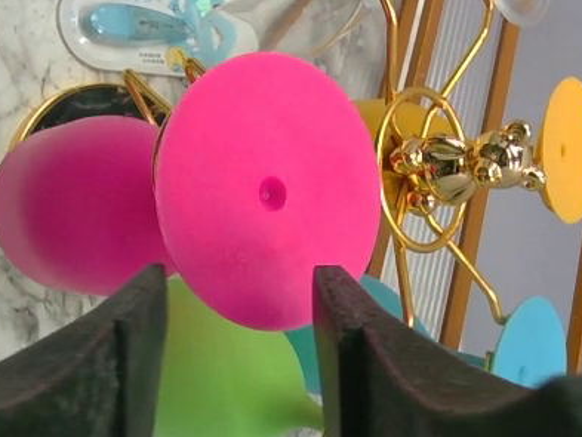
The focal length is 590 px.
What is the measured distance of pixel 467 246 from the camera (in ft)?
1.719

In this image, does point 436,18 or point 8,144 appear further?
point 436,18

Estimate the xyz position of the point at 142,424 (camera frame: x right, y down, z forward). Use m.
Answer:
(-0.028, 0.039, 0.111)

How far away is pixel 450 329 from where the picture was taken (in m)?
0.508

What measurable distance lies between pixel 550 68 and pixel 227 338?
0.561 meters

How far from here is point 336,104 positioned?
171mm

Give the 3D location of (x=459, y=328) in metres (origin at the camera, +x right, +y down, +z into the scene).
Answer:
(0.145, 0.094, 0.510)

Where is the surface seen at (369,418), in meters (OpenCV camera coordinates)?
(0.010, 0.025, 0.073)

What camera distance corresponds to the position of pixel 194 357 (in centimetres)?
24.9

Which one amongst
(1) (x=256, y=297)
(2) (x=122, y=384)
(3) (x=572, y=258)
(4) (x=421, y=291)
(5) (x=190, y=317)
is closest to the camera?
(2) (x=122, y=384)

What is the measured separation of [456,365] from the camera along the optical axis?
84 mm

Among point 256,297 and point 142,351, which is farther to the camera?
point 256,297

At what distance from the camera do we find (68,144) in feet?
0.797

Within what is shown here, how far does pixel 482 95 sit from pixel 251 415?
1.375 ft

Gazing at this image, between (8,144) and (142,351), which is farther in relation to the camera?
(8,144)

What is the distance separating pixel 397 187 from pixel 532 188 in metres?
0.050

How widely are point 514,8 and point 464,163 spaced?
9.1 centimetres

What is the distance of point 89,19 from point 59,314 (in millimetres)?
221

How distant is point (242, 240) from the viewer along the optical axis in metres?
0.158

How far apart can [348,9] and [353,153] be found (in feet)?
0.595

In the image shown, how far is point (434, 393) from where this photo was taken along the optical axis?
71mm

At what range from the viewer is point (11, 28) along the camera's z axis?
39.5cm

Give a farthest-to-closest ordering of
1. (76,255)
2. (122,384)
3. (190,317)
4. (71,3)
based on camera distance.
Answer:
1. (71,3)
2. (190,317)
3. (76,255)
4. (122,384)
